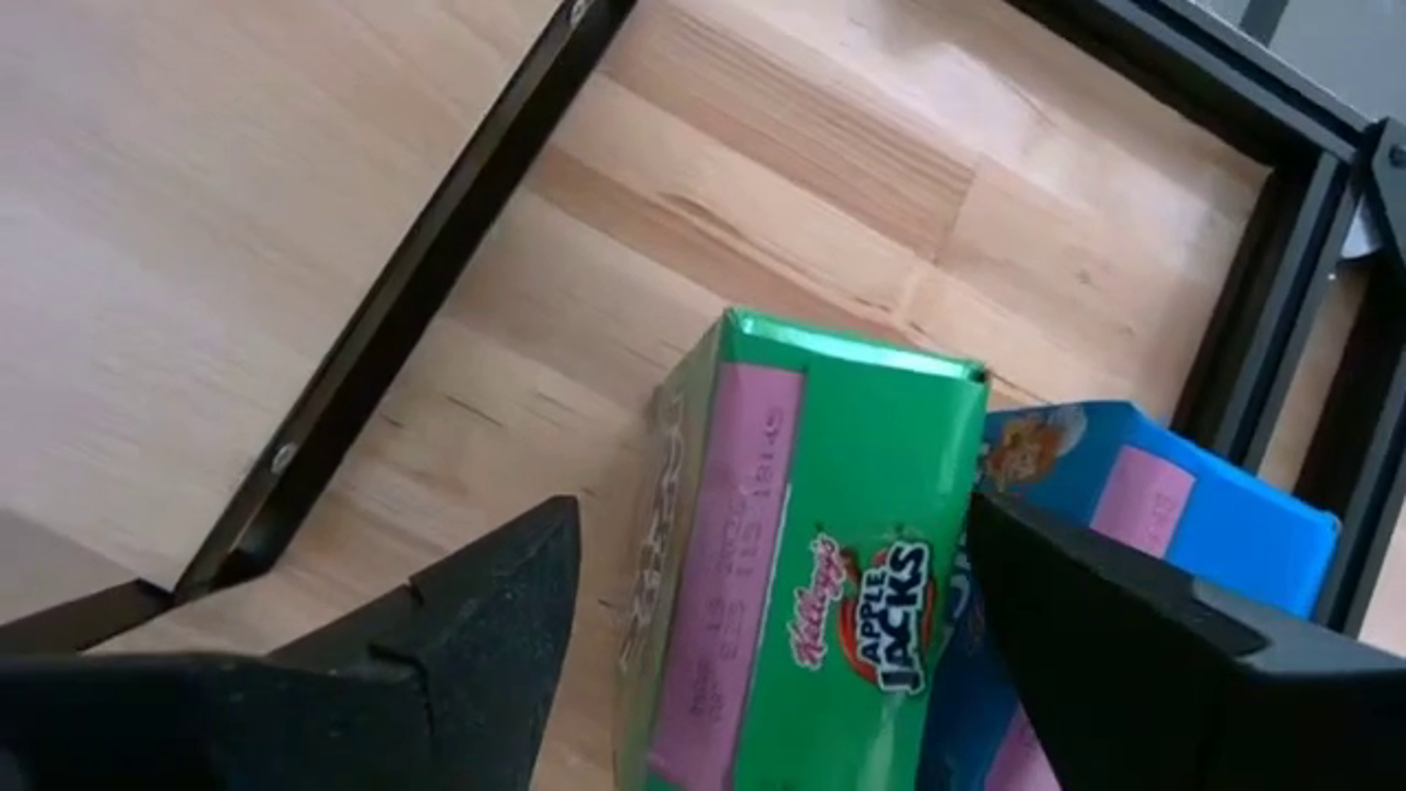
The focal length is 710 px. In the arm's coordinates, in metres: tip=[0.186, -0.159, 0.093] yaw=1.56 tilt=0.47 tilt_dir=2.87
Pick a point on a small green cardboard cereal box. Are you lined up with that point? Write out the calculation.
Small green cardboard cereal box: pixel (818, 425)
Going straight down, the gripper lands at: (788, 515)
Gap right in the image: about 0.001 m
Gap up in the image: about 0.014 m
Image right, in the arm's axes = (cos(yaw), sin(yaw)) = (cos(1.56), sin(1.56)) = (0.011, 1.000)
Image up, in the arm's axes = (-sin(yaw), cos(yaw)) = (-1.000, 0.011)
Move = gap right * image right + gap up * image up = 0.001 * (0.011, 1.000) + 0.014 * (-1.000, 0.011) = (-0.014, 0.001) m
Goal = tip + move = (0.186, -0.159) + (-0.014, 0.001) = (0.172, -0.158) m
Length of the move = sqrt((-0.014)^2 + 0.001^2) = 0.014 m
Lined up (within 0.02 m)? 0.014 < 0.02, so yes
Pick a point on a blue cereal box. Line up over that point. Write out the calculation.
Blue cereal box: pixel (1081, 458)
Going straight down, the gripper lands at: (788, 515)
Gap right in the image: about 0.048 m
Gap up in the image: about 0.010 m
Image right, in the arm's axes = (cos(yaw), sin(yaw)) = (cos(1.56), sin(1.56)) = (0.011, 1.000)
Image up, in the arm's axes = (-sin(yaw), cos(yaw)) = (-1.000, 0.011)
Move = gap right * image right + gap up * image up = 0.048 * (0.011, 1.000) + 0.010 * (-1.000, 0.011) = (-0.009, 0.048) m
Goal = tip + move = (0.186, -0.159) + (-0.009, 0.048) = (0.177, -0.111) m
Length of the move = sqrt((-0.009)^2 + 0.048^2) = 0.049 m
Lined up before moving (within 0.02 m)? 0.049 >= 0.02, so no
